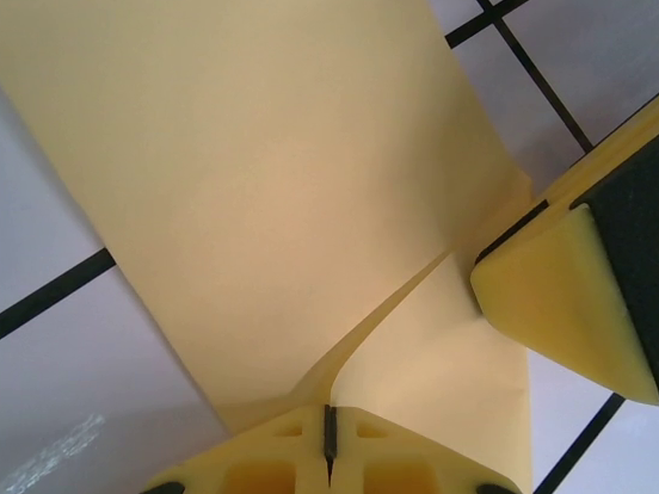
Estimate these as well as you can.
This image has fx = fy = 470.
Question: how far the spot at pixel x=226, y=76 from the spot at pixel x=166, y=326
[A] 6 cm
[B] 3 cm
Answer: [A] 6 cm

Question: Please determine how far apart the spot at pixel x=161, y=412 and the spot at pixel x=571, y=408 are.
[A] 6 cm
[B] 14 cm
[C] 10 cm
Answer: [C] 10 cm

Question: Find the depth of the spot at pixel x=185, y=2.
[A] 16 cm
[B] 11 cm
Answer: [B] 11 cm

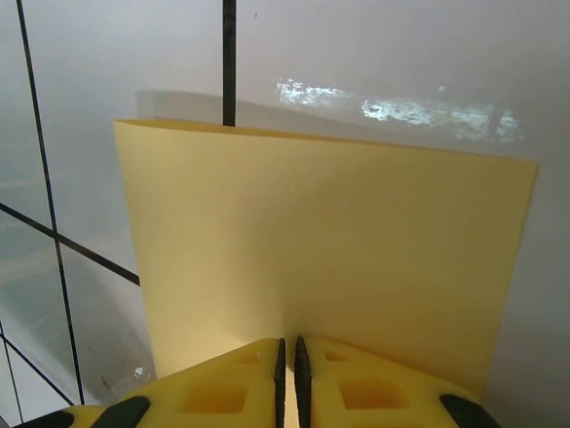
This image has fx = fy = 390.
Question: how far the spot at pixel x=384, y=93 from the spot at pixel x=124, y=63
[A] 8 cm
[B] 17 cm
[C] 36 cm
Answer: [A] 8 cm

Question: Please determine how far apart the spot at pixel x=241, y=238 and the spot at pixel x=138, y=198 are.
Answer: 4 cm.

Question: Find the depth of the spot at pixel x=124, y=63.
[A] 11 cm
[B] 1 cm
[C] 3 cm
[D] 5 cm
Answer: [A] 11 cm

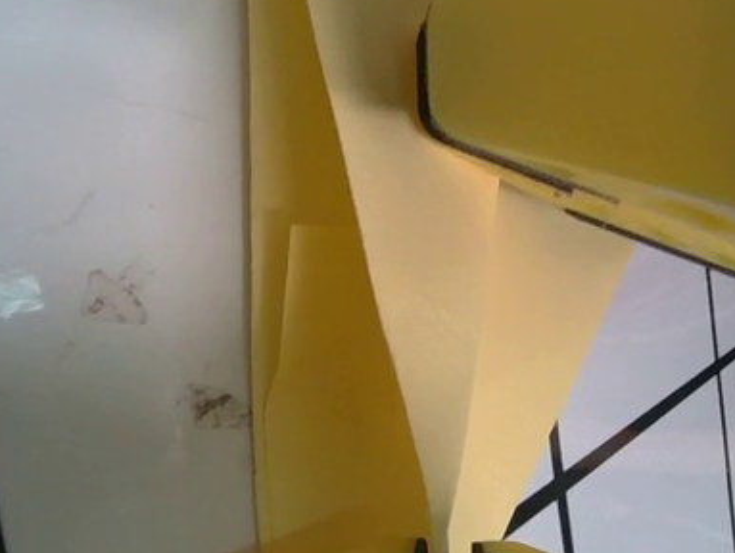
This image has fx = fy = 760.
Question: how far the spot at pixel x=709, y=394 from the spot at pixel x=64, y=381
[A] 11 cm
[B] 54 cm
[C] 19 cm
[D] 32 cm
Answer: [C] 19 cm

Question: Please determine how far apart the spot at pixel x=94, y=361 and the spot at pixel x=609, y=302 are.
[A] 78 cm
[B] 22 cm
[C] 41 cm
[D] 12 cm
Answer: [D] 12 cm

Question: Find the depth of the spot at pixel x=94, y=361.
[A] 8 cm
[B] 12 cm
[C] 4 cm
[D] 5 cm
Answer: [A] 8 cm

